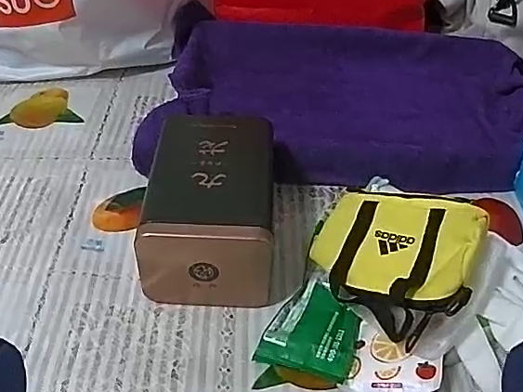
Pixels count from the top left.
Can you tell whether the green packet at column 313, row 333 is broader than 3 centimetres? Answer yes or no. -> Yes
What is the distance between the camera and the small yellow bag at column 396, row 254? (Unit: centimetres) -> 33.6 centimetres
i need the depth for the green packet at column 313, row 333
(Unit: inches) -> 13.3 inches
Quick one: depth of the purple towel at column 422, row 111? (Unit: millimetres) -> 530 millimetres
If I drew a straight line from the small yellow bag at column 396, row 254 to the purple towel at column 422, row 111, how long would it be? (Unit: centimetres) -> 23.4 centimetres
